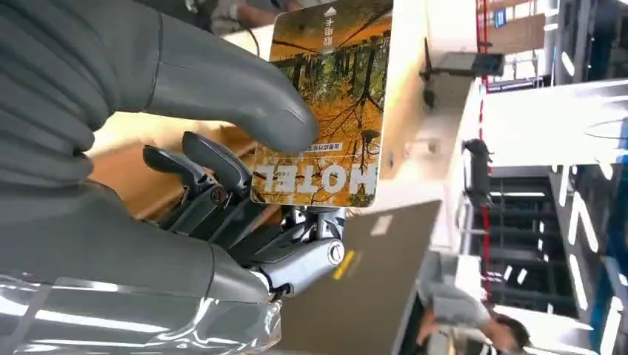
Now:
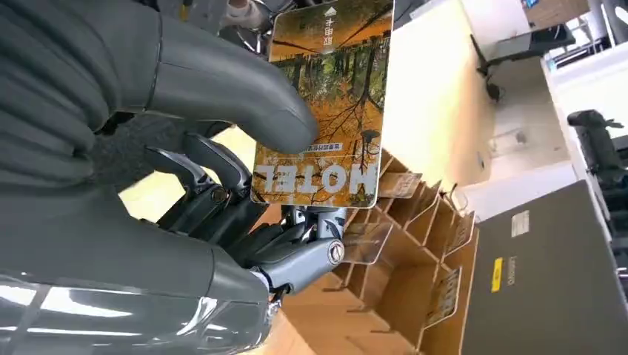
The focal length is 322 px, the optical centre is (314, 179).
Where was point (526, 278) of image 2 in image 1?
[361, 273]
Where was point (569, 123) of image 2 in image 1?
[465, 147]
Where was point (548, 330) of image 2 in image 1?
[352, 318]
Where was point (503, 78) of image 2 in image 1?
[442, 88]
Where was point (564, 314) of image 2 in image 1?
[369, 308]
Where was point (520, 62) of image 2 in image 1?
[456, 78]
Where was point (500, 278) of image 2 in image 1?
[344, 268]
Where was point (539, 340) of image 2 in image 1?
[342, 325]
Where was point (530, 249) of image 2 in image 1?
[377, 249]
